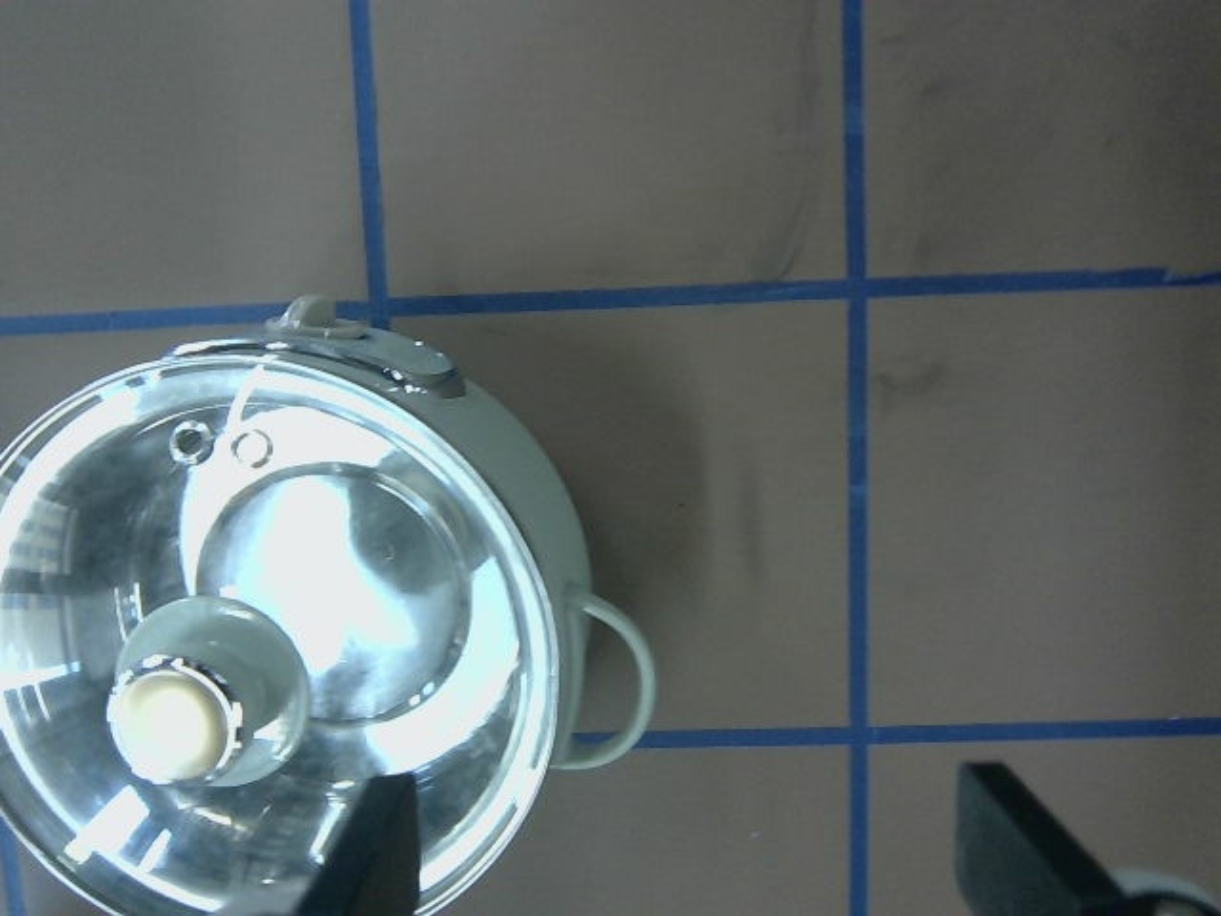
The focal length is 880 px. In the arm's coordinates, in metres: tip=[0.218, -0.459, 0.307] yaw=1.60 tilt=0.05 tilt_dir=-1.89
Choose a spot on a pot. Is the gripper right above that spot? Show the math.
Pot: at (294, 562)
Where the gripper would land: (665, 523)
Gap right in the picture ≈ -0.170 m
Gap up in the picture ≈ -0.005 m
Picture right, in the arm's axes = (cos(yaw), sin(yaw)) = (cos(1.60), sin(1.60)) = (-0.029, 1.000)
Picture up, in the arm's axes = (-sin(yaw), cos(yaw)) = (-1.000, -0.029)
Move = gap right × picture right + gap up × picture up = -0.170 × (-0.029, 1.000) + (-0.005) × (-1.000, -0.029) = (0.010, -0.170) m
Goal = tip + move = (0.218, -0.459) + (0.010, -0.170) = (0.228, -0.629) m
Length of the move = √(0.010² + (-0.170)²) = 0.170 m
Lined up (within 0.02 m)? 0.170 ≥ 0.02, so no
